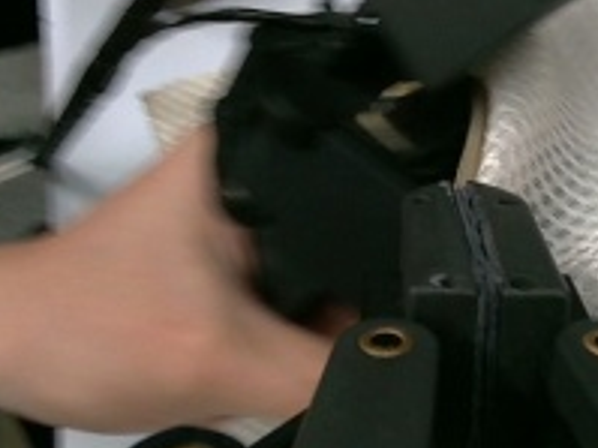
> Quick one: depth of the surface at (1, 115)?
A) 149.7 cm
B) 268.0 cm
A
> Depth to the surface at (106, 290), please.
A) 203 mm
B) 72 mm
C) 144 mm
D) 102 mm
A
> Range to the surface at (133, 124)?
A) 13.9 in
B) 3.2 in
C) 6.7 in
A
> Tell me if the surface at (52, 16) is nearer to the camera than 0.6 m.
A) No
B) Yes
B
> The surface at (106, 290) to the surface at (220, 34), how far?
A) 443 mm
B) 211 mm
B
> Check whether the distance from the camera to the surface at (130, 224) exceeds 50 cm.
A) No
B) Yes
A
